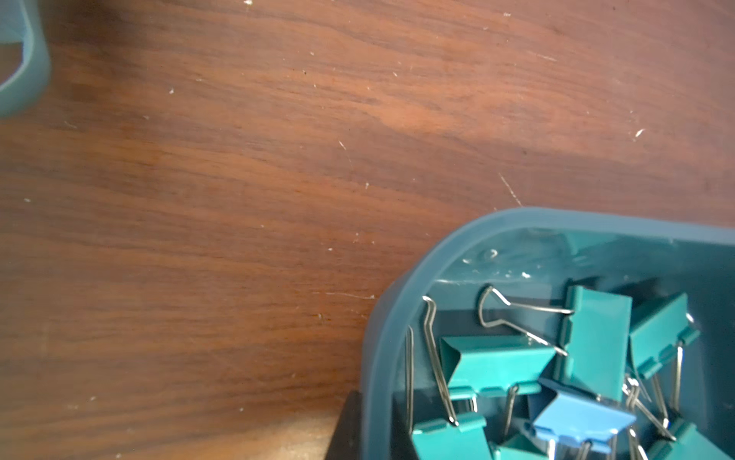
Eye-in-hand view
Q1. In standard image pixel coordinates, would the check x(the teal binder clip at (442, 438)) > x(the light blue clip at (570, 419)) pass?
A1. No

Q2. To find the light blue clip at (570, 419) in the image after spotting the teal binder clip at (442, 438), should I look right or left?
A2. Right

